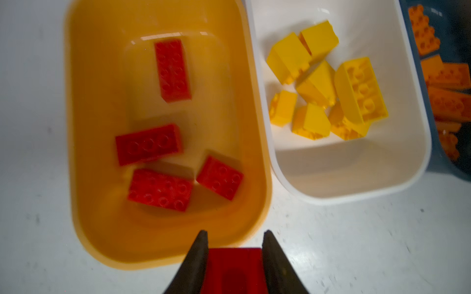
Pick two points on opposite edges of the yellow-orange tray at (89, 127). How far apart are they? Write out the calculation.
Real span ≈ 16.2 cm
Edges: (68, 136), (265, 128)
Span in the image = √((265 − 68)² + (136 − 128)²) = 197 px
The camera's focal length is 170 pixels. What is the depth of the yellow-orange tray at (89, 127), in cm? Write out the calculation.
Distance from the camera = focal length × real span ÷ span in the image = 170 × 16.2 ÷ 197 = 14.0 cm
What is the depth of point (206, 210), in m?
0.193
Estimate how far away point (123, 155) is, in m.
0.175
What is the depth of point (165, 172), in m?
0.197
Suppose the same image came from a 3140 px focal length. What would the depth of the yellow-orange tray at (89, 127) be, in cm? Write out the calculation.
Distance from the camera = focal length × real span ÷ span in the image = 3140 × 16.2 ÷ 197 = 258.2 cm
